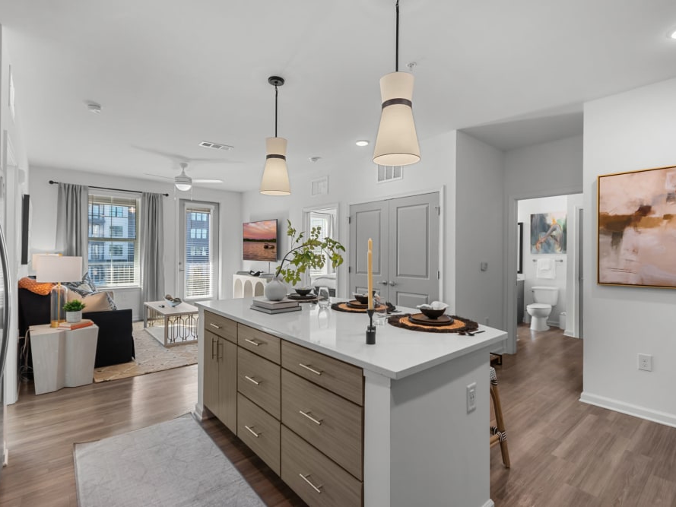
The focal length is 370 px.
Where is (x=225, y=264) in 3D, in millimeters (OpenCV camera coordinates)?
(-2386, 242, 7750)

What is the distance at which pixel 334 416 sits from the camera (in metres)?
1.50

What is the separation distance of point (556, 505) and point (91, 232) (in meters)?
7.05

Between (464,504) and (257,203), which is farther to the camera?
(257,203)

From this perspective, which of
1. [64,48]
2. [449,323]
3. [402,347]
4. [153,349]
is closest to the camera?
[402,347]

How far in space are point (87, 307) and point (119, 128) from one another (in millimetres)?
1922

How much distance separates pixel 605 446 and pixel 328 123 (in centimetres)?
343

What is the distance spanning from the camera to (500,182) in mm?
4579

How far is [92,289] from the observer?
482 centimetres

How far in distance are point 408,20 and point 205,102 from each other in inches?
76.9

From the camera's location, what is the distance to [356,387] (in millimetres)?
1397

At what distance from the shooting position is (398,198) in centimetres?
441

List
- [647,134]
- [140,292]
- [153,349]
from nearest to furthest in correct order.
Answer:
[647,134] → [153,349] → [140,292]

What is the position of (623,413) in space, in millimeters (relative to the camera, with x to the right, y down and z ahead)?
(2268, 1271, 2944)

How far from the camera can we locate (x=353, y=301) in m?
2.61

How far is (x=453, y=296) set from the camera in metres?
3.89

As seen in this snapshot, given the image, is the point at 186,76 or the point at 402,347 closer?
the point at 402,347

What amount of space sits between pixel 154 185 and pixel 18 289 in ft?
11.7

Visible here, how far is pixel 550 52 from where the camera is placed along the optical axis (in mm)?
2381

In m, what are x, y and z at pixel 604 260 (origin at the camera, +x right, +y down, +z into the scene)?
(2.18, 0.06, 3.03)

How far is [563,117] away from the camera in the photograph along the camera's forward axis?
11.4 ft

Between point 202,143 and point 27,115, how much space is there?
1.63 meters
